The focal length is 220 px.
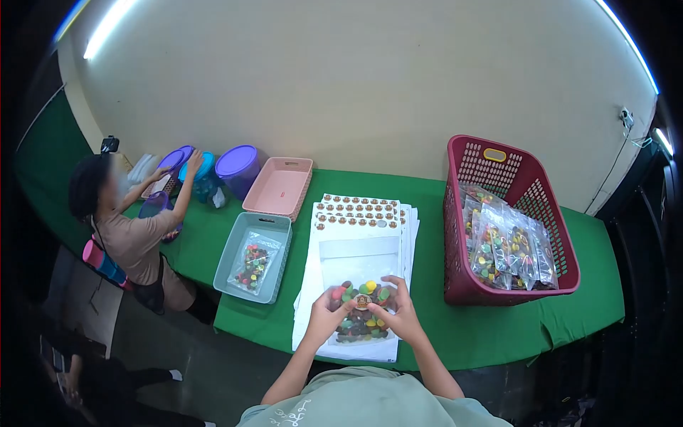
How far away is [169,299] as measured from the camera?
70.5 centimetres

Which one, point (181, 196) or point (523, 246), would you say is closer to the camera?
point (523, 246)

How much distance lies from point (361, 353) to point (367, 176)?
68.8 centimetres

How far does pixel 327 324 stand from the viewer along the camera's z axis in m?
0.345

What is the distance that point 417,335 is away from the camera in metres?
0.326

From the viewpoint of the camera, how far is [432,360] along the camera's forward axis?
308mm

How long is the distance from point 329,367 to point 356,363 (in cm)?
7.8

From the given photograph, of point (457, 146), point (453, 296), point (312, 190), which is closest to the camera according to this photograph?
point (453, 296)

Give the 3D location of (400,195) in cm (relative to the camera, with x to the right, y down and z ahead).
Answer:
(23.5, -9.2, 91.0)

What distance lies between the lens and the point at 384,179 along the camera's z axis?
93.0 cm

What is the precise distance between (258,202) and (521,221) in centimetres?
100.4

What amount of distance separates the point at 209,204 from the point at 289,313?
656mm

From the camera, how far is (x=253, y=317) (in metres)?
0.612

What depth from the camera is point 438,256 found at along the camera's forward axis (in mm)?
732

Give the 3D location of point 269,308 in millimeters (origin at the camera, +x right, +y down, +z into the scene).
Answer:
(-244, 298, 632)

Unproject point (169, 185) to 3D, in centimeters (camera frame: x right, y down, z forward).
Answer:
(-108.9, -19.2, 101.4)

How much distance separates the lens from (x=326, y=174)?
3.178 feet

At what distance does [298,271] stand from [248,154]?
551mm

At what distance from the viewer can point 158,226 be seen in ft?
1.804

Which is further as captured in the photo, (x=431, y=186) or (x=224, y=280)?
(x=431, y=186)

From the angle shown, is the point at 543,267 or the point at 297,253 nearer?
the point at 543,267

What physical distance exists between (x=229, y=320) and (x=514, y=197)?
1209mm

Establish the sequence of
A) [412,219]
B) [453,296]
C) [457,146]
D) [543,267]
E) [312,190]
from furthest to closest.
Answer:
[312,190] > [412,219] > [457,146] > [453,296] > [543,267]
